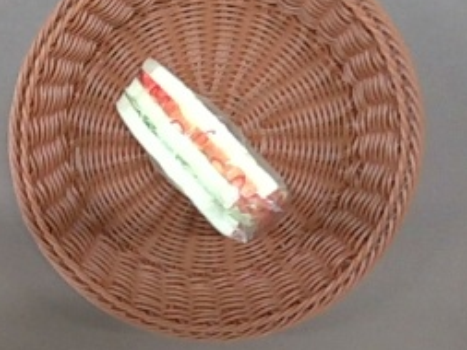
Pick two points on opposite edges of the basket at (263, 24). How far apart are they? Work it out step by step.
Real size ≈ 29.1 cm
Opposite edges: (10, 135), (421, 135)
Size in pixels = 421 - 10 = 411 px
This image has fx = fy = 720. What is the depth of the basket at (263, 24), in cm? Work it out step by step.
Depth = focal length · real size / size in pixels = 720 · 29.1 / 411 = 51.0 cm
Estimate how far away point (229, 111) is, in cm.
53.9
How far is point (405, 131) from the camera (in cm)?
50.2
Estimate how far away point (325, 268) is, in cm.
54.3
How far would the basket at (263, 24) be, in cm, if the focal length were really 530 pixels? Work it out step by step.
Depth = focal length · real size / size in pixels = 530 · 29.1 / 411 = 37.5 cm
